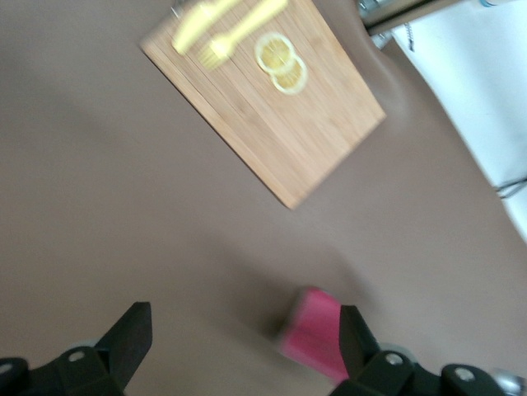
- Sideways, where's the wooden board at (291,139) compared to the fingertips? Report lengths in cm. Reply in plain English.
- For the wooden board: 5.2 cm to the right.
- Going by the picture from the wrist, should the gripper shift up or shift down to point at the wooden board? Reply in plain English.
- Looks like up.
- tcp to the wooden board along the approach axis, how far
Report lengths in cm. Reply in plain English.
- Around 37.0 cm forward.
